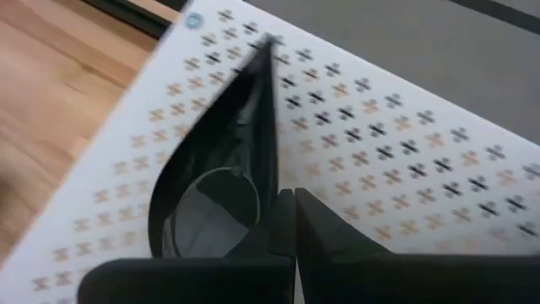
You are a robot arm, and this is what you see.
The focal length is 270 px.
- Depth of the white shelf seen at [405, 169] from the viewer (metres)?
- 0.121 m
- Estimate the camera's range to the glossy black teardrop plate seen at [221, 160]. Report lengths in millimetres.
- 129 mm
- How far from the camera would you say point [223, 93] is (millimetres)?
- 132 mm
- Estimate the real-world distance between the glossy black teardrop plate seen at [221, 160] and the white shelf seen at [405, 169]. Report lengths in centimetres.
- 8.3 cm
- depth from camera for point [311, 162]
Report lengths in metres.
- 0.126 m
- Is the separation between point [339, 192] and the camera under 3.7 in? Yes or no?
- no
